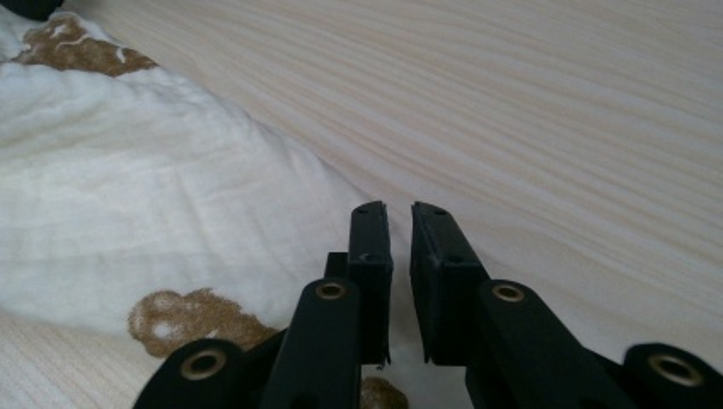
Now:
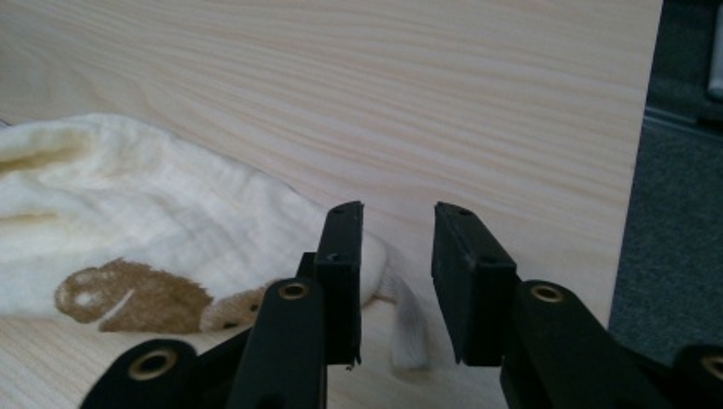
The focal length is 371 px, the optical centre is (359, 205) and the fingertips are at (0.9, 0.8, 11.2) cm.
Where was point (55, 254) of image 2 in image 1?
[120, 257]
